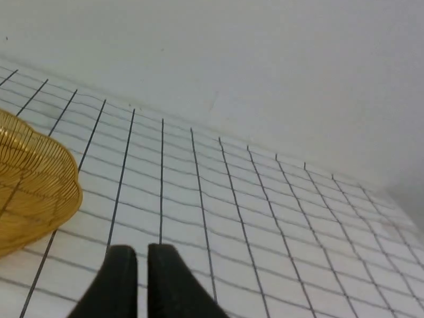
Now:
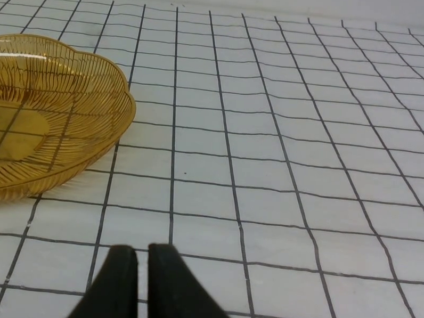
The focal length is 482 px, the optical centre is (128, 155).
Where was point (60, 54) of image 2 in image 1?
[18, 130]
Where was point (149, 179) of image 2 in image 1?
[80, 269]
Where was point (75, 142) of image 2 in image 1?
[15, 219]
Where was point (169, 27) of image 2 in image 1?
[124, 126]
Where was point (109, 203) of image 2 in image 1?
[37, 287]
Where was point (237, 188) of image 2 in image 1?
hidden
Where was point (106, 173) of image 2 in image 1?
[40, 256]
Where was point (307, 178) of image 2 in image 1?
[228, 297]
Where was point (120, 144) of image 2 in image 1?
[59, 229]
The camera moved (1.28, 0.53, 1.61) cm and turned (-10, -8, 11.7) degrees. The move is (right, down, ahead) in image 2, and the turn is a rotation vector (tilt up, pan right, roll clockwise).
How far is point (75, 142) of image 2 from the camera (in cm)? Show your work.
Same point in image 1: (15, 219)
Lens distortion: small
With the camera's turn undone = (15, 219) rotated by (10, 8, -11.7) degrees = (91, 149)
Parallax in x = 91 - 75 = 16 px
Pixels from centre = 91 - 128 = -37 px
Depth = (focal length * move right - pixels from centre * move ahead) / parallax = (482 * 1.28 - (-37) * 1.61) / 16 = (616.96 - (-59.57)) / 16 = 676.53 / 16 = 42.3 cm
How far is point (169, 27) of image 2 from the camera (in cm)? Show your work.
Same point in image 1: (124, 126)
Lens distortion: small
With the camera's turn undone = (124, 126) rotated by (10, 8, -11.7) degrees = (177, 34)
Parallax in x = 177 - 169 = 8 px, too small to triangulate
Estimated depth: about 66.2 cm
